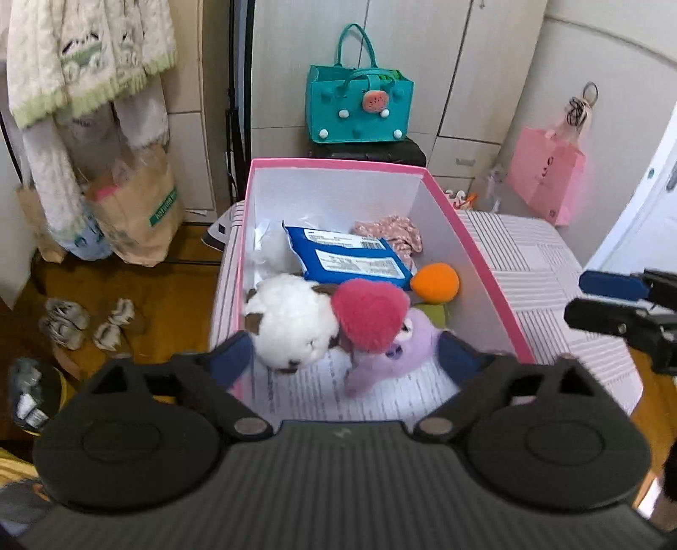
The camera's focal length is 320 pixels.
what is distance between the blue wipes pack at pixel (330, 257) and the purple plush at pixel (412, 348)
(Unit: m) 0.112 metres.
what is distance between the red fuzzy plush at pixel (370, 310) and the white panda plush at pixel (290, 321)
(Unit: m) 0.061 metres.
Can you tell me whether the blue wipes pack at pixel (330, 257) or the red fuzzy plush at pixel (370, 310) is closer to the camera? The red fuzzy plush.
How far is the white panda plush at pixel (290, 321) from where the picture was taken in m? 0.229 metres.
Do you know how wide the red fuzzy plush at pixel (370, 310) is in m? 0.060 metres.
